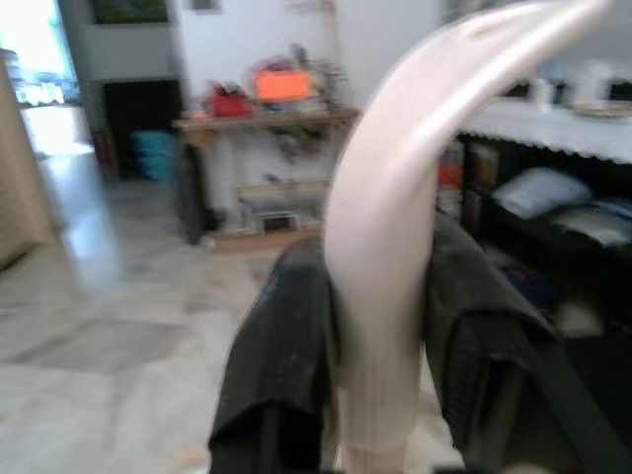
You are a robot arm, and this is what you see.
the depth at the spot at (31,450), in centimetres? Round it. 96cm.
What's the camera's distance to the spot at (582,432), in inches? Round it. 3in.
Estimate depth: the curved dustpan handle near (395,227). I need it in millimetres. 66mm.
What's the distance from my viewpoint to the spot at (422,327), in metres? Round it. 0.08m.
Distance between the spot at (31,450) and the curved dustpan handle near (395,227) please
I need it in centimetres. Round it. 124cm.
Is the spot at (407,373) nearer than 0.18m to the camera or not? Yes.
